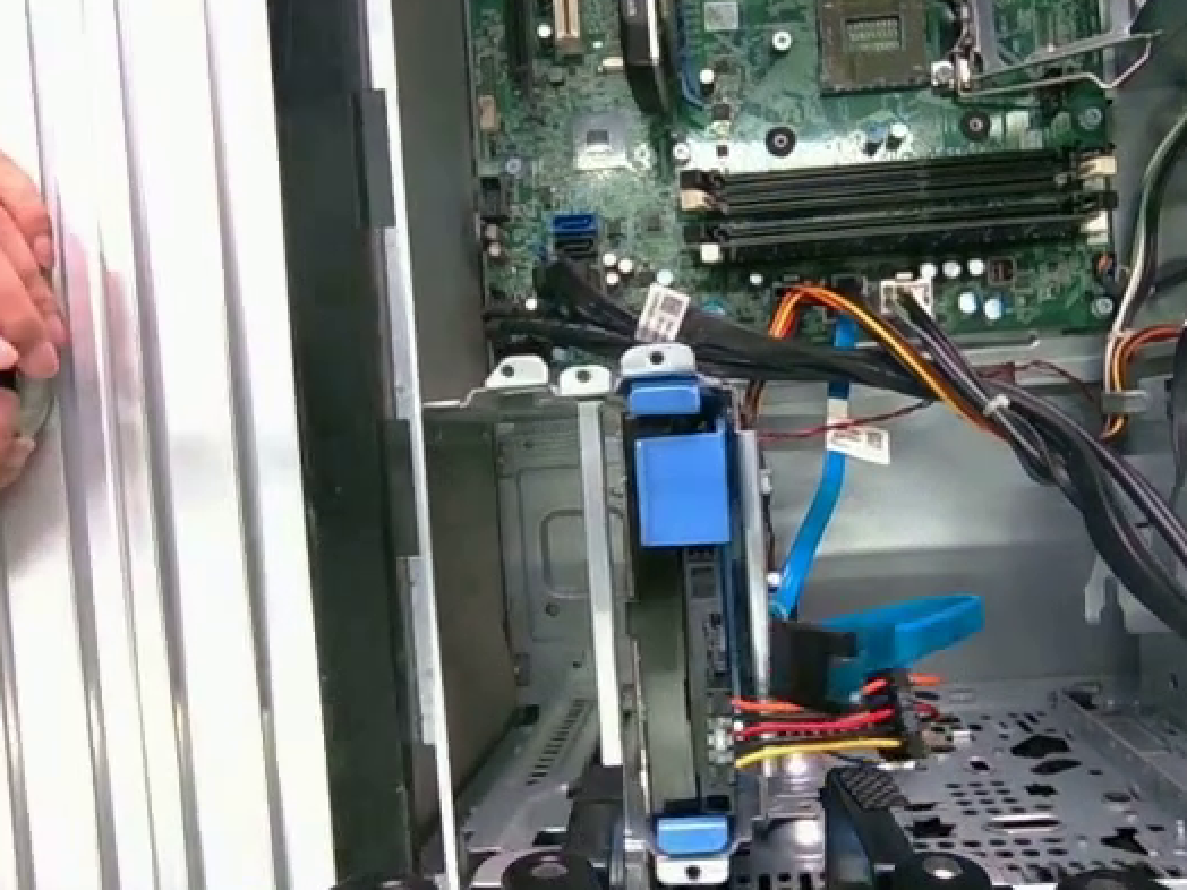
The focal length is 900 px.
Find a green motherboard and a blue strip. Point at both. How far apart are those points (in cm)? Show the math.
Green motherboard: at (809, 123), depth ≈ 35.2 cm
Blue strip: at (830, 485), depth ≈ 30.2 cm
Gap across the image ≈ 14.1 cm
Depth gap = 35.2 − 30.2 = 5.0 cm
Total distance = √(gap across the image² + depth gap²) = √(14.1² + 5.0²) = 15.0 cm
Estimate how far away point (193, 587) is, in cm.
39.2
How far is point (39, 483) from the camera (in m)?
0.395
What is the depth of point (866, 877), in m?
0.116
